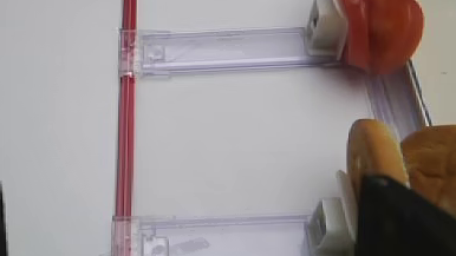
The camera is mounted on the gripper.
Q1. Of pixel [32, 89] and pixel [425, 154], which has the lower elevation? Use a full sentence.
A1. Of pixel [32, 89] and pixel [425, 154], pixel [32, 89] is lower.

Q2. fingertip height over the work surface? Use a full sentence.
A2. To bring its tips level with the work surface, the hand must descend 215 mm.

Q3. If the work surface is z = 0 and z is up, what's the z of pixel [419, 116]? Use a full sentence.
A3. Pixel [419, 116] is 16 mm above the work surface.

